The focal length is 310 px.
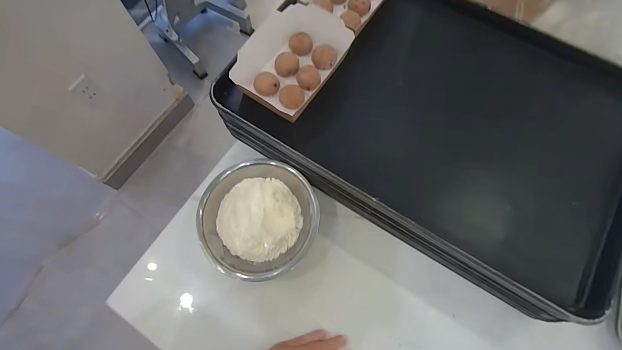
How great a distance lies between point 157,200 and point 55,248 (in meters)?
0.473

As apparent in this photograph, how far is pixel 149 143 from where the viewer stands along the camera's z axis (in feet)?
4.813

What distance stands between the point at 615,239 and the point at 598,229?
2.0 centimetres

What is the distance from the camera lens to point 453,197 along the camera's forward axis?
22.05 inches

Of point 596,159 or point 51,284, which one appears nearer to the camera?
point 596,159

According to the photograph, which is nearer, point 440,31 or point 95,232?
point 440,31

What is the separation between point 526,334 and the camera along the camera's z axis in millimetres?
467

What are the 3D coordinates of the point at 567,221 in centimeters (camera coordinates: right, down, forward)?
(36.0, 6.5, 43.9)

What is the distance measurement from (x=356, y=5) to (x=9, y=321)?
5.855ft

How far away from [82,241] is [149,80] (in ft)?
2.792

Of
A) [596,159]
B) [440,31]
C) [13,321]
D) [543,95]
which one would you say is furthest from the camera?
[13,321]

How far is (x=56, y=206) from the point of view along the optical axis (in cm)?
138.9

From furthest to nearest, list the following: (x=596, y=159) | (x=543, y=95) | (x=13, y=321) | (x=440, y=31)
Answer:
(x=13, y=321), (x=440, y=31), (x=543, y=95), (x=596, y=159)

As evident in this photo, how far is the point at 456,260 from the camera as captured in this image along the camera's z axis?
0.413 m

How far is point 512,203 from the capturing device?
49.9 centimetres

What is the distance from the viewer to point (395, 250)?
505 millimetres

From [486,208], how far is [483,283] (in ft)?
0.505

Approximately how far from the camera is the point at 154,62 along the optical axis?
1.297 m

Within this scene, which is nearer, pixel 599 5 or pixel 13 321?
pixel 599 5

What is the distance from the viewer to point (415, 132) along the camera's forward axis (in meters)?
0.592

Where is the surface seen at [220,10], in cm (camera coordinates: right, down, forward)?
(-51.5, -93.0, 177.3)

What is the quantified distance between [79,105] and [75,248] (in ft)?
2.444

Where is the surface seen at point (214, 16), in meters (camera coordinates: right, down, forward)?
(-0.544, -0.895, 1.770)
